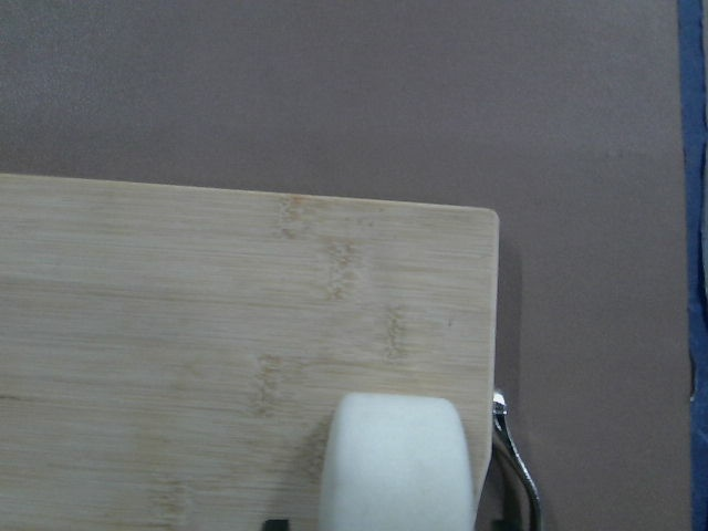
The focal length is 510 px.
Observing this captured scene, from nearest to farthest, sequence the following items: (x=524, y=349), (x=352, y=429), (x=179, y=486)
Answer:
(x=352, y=429), (x=179, y=486), (x=524, y=349)

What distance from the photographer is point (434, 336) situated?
16.4 centimetres

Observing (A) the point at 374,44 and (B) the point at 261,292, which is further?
(A) the point at 374,44

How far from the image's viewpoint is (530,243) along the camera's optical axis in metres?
0.184

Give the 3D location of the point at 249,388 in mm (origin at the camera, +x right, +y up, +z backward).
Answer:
(-33, -38, -162)

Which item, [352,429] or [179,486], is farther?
[179,486]

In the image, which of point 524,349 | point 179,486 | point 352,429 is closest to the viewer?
point 352,429

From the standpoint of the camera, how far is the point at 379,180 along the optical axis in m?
0.188

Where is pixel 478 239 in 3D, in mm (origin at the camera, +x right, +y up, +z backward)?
(41, 9, -168)

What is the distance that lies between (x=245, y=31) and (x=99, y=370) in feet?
0.437

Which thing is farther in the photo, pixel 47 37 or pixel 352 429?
pixel 47 37

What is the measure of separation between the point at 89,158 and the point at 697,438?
236 mm

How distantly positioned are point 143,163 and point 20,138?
48mm

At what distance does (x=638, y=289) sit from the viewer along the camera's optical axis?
0.182m

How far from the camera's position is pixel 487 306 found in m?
0.165

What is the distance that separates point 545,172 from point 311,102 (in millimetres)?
90

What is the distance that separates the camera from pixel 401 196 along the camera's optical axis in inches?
7.36

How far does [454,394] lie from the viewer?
6.36 inches

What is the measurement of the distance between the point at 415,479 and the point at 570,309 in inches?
3.52

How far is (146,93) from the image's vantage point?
0.193 meters

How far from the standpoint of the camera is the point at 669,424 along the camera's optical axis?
17.5 centimetres

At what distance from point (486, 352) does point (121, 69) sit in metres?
0.168

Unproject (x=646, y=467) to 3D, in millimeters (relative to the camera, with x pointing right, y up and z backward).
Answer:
(98, -67, -173)
